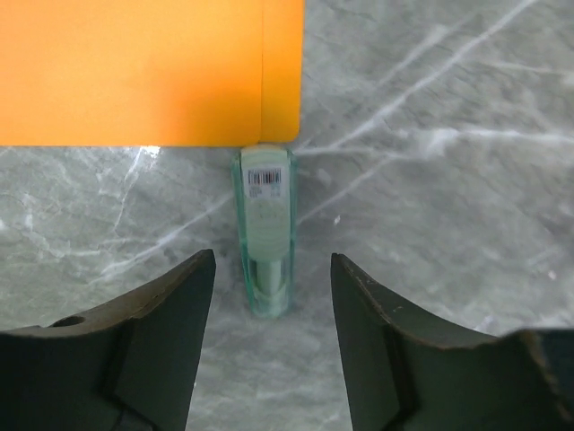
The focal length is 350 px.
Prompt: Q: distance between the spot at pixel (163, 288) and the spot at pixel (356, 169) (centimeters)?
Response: 9.9 centimeters.

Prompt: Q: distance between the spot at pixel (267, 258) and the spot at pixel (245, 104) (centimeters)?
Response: 6.6 centimeters.

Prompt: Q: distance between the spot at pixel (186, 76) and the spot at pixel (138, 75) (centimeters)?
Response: 1.8 centimeters.

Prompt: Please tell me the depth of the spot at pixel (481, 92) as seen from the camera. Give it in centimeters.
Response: 15.4 centimeters.

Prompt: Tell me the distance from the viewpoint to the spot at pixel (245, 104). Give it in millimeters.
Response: 140 millimeters.

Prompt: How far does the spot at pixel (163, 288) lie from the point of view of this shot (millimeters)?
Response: 99 millimeters.

